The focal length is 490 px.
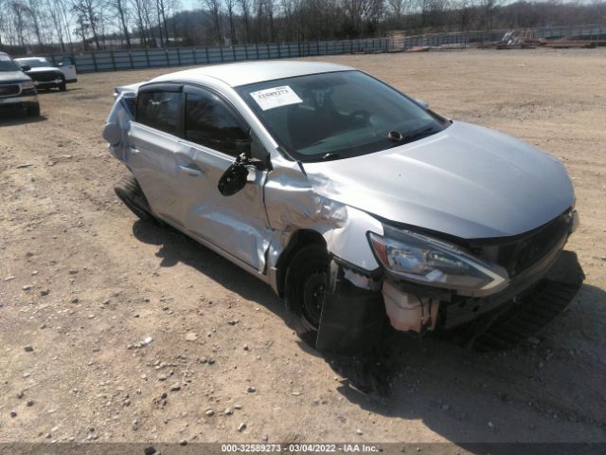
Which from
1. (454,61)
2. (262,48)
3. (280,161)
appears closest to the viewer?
(280,161)

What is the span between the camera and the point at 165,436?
2652 millimetres

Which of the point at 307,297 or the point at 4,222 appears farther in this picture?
the point at 4,222

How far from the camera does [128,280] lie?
14.4 feet

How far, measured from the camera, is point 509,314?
2.86m

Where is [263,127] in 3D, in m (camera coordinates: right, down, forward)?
(-0.27, -0.69, 3.34)

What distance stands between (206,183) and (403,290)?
6.52 feet

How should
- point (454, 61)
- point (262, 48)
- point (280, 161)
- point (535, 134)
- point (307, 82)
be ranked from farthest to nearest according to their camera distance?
point (262, 48), point (454, 61), point (535, 134), point (307, 82), point (280, 161)

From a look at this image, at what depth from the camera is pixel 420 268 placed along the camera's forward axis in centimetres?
243

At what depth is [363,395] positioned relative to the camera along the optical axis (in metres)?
2.84

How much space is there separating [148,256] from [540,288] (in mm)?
3515

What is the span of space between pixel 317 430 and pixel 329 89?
257 cm

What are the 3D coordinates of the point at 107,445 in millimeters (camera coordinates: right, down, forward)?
(-1053, 1170, 2623)

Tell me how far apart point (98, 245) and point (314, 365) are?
10.1 feet

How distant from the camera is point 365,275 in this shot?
2.55 metres

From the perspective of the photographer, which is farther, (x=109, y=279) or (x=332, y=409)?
(x=109, y=279)

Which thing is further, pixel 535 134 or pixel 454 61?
pixel 454 61

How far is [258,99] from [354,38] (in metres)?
81.8

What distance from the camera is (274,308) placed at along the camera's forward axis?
378 centimetres

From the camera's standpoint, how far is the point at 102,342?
3.49 meters

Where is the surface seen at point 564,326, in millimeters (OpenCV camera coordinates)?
(1751, 662, 3258)

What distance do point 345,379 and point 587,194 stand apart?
411 cm

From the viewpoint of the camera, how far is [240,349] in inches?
131
